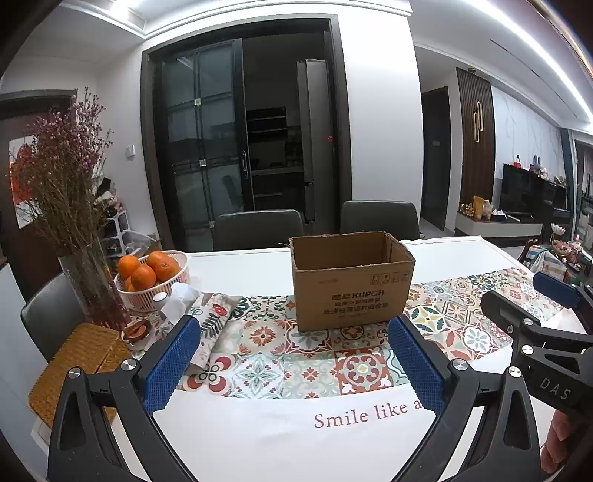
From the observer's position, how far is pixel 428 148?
2903 mm

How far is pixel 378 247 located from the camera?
0.526 meters

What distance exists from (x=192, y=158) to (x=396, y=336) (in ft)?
5.999

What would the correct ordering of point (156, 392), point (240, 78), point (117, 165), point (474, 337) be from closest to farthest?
point (156, 392) → point (474, 337) → point (240, 78) → point (117, 165)

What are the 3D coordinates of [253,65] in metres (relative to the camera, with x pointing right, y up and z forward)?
(-0.627, 2.869, 2.601)

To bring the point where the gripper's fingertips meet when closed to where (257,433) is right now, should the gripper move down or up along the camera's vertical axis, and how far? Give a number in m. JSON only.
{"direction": "down", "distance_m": 0.230}

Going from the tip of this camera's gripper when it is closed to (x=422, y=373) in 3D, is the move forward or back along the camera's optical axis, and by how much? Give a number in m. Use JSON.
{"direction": "back", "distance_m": 0.059}

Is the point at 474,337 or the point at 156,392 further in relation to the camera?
the point at 474,337

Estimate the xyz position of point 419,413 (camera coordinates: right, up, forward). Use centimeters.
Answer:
(19.5, -25.0, 24.7)

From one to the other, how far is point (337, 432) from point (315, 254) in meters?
0.379

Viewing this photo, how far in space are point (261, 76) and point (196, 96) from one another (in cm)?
205.3

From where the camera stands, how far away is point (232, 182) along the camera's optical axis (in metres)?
1.627

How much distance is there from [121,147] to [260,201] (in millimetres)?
2343

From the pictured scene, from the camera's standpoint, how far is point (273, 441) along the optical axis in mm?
240

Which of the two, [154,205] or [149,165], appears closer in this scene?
[149,165]

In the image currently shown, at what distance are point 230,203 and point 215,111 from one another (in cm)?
74.3

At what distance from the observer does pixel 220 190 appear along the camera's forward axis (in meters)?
1.656

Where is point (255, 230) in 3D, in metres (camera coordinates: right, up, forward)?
(-0.151, 0.085, 0.892)

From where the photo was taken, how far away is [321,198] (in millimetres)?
1810

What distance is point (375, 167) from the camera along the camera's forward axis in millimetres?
1475

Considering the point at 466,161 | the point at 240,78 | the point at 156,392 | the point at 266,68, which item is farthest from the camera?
the point at 266,68

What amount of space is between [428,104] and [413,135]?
216.8 cm

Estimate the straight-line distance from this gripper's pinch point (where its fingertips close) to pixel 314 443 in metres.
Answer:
0.257

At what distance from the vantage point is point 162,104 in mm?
1305

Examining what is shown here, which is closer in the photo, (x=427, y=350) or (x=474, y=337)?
(x=427, y=350)

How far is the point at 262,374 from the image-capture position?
0.358m

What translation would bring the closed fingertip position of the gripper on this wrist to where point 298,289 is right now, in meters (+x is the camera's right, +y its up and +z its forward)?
(0.009, -0.030, 0.267)
